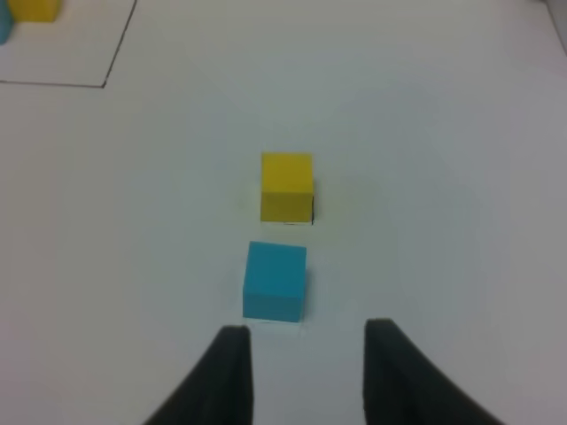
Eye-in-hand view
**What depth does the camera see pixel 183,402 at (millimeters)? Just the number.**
86

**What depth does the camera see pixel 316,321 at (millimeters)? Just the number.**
386

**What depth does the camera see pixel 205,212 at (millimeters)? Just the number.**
438

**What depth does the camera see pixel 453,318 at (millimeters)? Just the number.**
397

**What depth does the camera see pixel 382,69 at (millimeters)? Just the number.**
573

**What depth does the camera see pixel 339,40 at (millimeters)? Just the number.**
600

